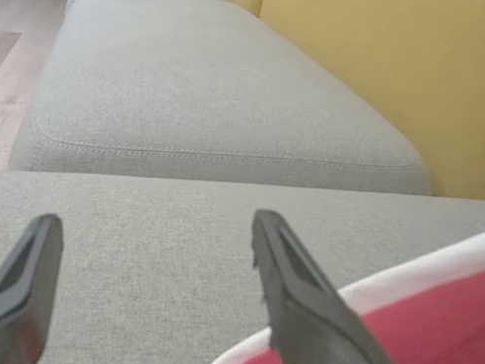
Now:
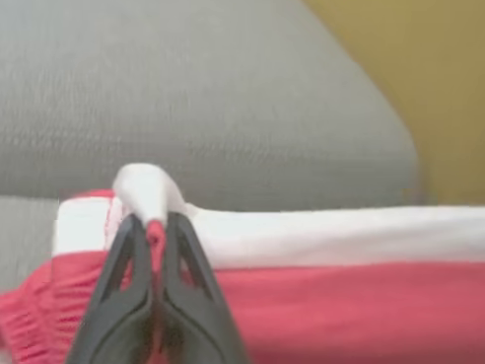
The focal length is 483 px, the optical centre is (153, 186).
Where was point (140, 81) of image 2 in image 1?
[199, 115]
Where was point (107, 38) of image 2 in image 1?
[175, 92]
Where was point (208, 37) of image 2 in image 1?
[247, 89]
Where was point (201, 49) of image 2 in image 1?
[242, 96]
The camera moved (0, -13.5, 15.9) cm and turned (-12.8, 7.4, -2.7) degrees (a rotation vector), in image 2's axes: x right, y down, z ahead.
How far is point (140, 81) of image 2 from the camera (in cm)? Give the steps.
Match in image 1: (199, 115)
Lens distortion: small
Corrected for the turn = (199, 115) rotated by (12.8, -7.4, 2.7) degrees = (143, 0)
Parallax in y = 0 - 81 = -81 px
Pixels from centre = 0 - 186 = -186 px
Depth = (focal length × move down - pixels from centre × move ahead) / parallax = (483 × (-13.5) - (-186) × 15.9) / (-81) = (-6520.5 - (-2957.4)) / (-81) = -3563.1 / (-81) = 44.0 cm
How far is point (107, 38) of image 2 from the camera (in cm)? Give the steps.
Match in image 1: (175, 92)
Lens distortion: small
Corrected for the turn = (175, 92) rotated by (12.8, -7.4, 2.7) degrees = (119, -28)
Parallax in y = -28 - 38 = -66 px
Pixels from centre = -28 - 186 = -214 px
Depth = (focal length × move down - pixels from centre × move ahead) / parallax = (483 × (-13.5) - (-214) × 15.9) / (-66) = (-6520.5 - (-3402.6)) / (-66) = -3117.9 / (-66) = 47.2 cm
